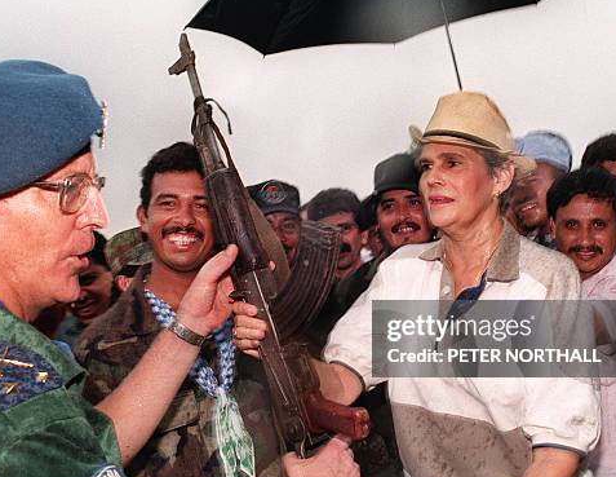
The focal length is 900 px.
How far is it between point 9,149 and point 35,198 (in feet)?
0.49

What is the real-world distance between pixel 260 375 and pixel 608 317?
1.25 metres

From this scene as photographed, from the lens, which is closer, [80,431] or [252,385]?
[80,431]

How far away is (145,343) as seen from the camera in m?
3.06

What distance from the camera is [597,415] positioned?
7.56ft

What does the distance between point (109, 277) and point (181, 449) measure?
1342 mm

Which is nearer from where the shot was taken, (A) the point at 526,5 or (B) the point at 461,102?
(B) the point at 461,102

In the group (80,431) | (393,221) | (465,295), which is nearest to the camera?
(80,431)

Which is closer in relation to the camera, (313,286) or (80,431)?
(80,431)

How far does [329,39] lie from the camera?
3569 mm

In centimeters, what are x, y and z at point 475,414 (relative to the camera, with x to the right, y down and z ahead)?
(47, 49, 253)

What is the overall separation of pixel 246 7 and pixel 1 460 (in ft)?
7.75

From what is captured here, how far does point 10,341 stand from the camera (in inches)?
60.0

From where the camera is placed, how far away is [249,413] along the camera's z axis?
10.3 feet

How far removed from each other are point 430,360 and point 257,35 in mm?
1490

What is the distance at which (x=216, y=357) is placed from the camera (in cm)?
314

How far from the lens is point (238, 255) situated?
94.4 inches

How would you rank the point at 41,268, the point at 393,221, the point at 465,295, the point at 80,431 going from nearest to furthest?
the point at 80,431 < the point at 41,268 < the point at 465,295 < the point at 393,221

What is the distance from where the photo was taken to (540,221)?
3642 mm

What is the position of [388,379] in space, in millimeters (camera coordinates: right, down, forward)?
(239, 421, 2702)

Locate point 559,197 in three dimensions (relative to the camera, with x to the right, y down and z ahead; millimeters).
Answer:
(959, -157, 3445)

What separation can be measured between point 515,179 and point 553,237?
2.38 feet

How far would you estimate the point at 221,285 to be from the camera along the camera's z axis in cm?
249
